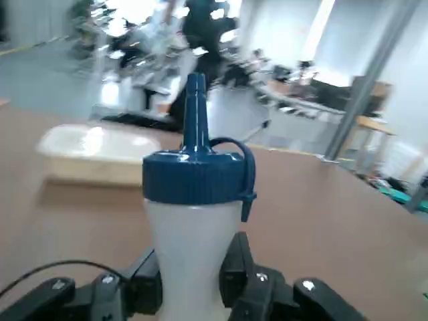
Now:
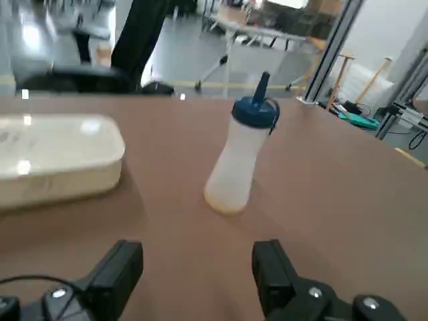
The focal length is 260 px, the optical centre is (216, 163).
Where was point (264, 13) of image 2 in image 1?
[308, 88]
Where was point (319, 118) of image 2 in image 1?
[336, 175]
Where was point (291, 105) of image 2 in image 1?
[310, 160]
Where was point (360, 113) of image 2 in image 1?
[404, 190]
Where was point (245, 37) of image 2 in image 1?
[290, 107]
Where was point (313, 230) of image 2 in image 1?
[295, 245]
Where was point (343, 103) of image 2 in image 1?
[386, 179]
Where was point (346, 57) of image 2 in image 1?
[386, 133]
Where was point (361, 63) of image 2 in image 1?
[406, 142]
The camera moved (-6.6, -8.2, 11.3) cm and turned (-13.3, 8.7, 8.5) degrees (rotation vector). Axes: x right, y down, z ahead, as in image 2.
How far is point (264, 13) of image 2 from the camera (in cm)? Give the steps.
Same point in image 1: (308, 88)
Lens distortion: small
Corrected for the turn = (308, 88) rotated by (13.3, -8.7, -8.5) degrees = (255, 10)
Shift in x = 255 - 264 = -9 px, too small to triangulate
Depth ≈ 236.3 cm
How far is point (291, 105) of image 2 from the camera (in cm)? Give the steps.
Same point in image 1: (310, 160)
Lens distortion: small
Corrected for the turn = (310, 160) rotated by (13.3, -8.7, -8.5) degrees = (264, 89)
Shift in x = 264 - 291 = -27 px
Pixels from centre = 264 - 216 = 48 px
Depth = (focal length * move right - pixels from centre * move ahead) / shift = (260 * (-6.6) - 48 * 11.3) / (-27) = (-1716 - 542.4) / (-27) = -2258.4 / (-27) = 83.6 cm
